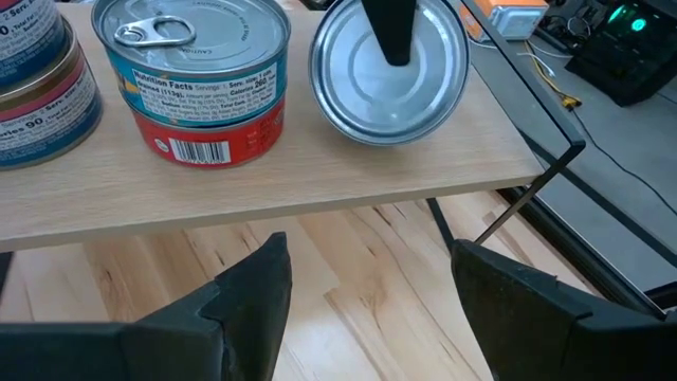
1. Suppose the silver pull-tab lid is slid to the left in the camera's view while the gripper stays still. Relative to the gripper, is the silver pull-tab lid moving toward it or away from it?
away from it
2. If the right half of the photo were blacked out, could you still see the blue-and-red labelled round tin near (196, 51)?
yes
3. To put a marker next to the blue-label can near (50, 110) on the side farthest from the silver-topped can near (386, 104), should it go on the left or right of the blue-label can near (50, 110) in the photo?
left
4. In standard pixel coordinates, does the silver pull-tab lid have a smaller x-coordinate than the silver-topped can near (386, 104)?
yes
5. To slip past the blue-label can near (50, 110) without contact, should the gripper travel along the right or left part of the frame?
right
